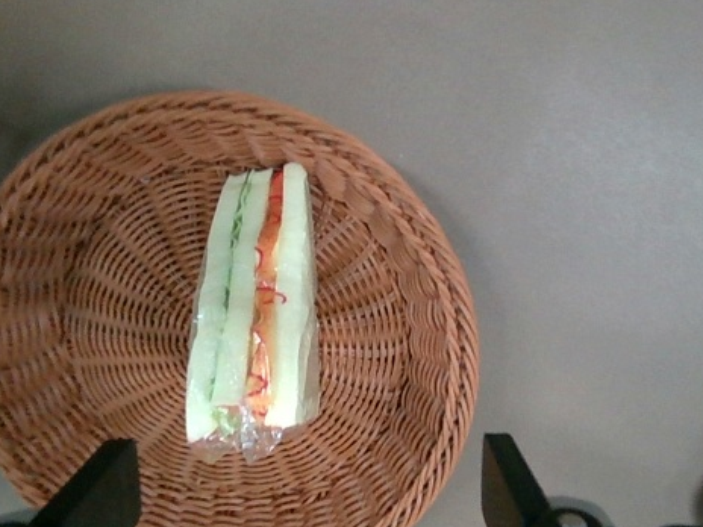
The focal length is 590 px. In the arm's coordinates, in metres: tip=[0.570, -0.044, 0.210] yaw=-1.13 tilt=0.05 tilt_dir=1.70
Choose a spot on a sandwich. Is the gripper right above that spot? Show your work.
Sandwich: pixel (253, 314)
Going straight down, the gripper lands at: (383, 292)
Offset right in the picture ≈ -0.054 m
Offset up in the picture ≈ 0.009 m (measured parallel to the ground, though from here the point appears below the landing spot)
Picture right, in the arm's axes = (cos(yaw), sin(yaw)) = (cos(-1.13), sin(-1.13)) = (0.427, -0.904)
Picture up, in the arm's axes = (-sin(yaw), cos(yaw)) = (0.904, 0.427)
Move = offset right * picture right + offset up * picture up = -0.054 * (0.427, -0.904) + 0.009 * (0.904, 0.427) = (-0.015, 0.053) m
Target = tip + move = (0.570, -0.044) + (-0.015, 0.053) = (0.555, 0.009) m
Length of the move = sqrt((-0.015)^2 + 0.053^2) = 0.055 m
Lined up (within 0.02 m)? 0.055 >= 0.02, so no
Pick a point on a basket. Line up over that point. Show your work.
Basket: pixel (70, 276)
Going straight down, the gripper lands at: (383, 292)
Offset right in the picture ≈ -0.190 m
Offset up in the picture ≈ 0.011 m
Picture right, in the arm's axes = (cos(yaw), sin(yaw)) = (cos(-1.13), sin(-1.13)) = (0.427, -0.904)
Picture up, in the arm's axes = (-sin(yaw), cos(yaw)) = (0.904, 0.427)
Move = offset right * picture right + offset up * picture up = -0.190 * (0.427, -0.904) + 0.011 * (0.904, 0.427) = (-0.071, 0.176) m
Target = tip + move = (0.570, -0.044) + (-0.071, 0.176) = (0.499, 0.132) m
Length of the move = sqrt((-0.071)^2 + 0.176^2) = 0.190 m
Lined up before the move (within 0.02 m)? 0.190 >= 0.02, so no
